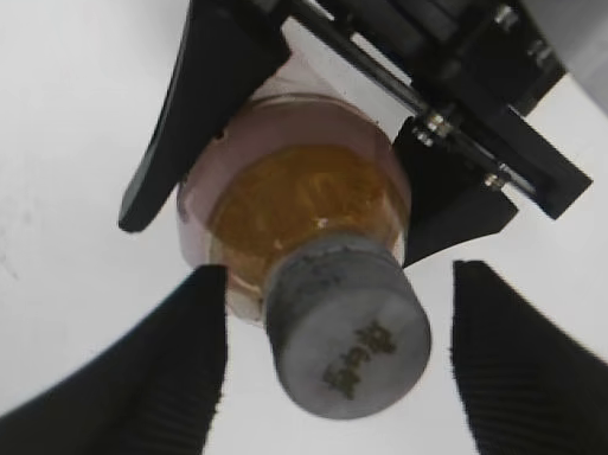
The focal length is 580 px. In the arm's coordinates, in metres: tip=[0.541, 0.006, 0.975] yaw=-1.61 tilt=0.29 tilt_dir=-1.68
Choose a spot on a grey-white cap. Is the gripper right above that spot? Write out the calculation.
Grey-white cap: pixel (347, 325)
Going straight down, the gripper lands at: (344, 310)
Error right in the picture ≈ -0.005 m
Error up in the picture ≈ 0.012 m, after correcting for the viewing angle (in raw pixels, the point is below the landing spot)
Picture right, in the arm's axes = (cos(yaw), sin(yaw)) = (cos(-1.61), sin(-1.61)) = (-0.039, -0.999)
Picture up, in the arm's axes = (-sin(yaw), cos(yaw)) = (0.999, -0.039)
Move = error right * picture right + error up * picture up = -0.005 * (-0.039, -0.999) + 0.012 * (0.999, -0.039) = (0.012, 0.005) m
Target = tip + move = (0.541, 0.006) + (0.012, 0.005) = (0.553, 0.011) m
Distance to move = sqrt(0.012^2 + 0.005^2) = 0.013 m
Lined up (within 0.02 m)? 0.013 < 0.02, so yes
